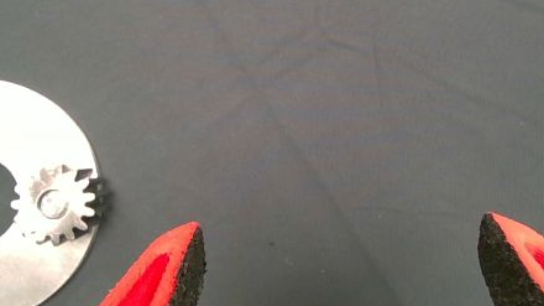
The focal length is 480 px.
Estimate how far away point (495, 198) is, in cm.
30.7
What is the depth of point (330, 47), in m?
0.303
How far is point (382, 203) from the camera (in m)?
0.299
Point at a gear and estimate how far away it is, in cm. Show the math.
Location: (52, 206)
Edges: (15, 218), (94, 193)
Span in pixels = √((94 - 15)² + (218 - 193)²) = 83 px
True span ≈ 4.3 cm
Distance = focal length · true span / span in pixels = 480 · 4.3 / 83 = 24.9 cm
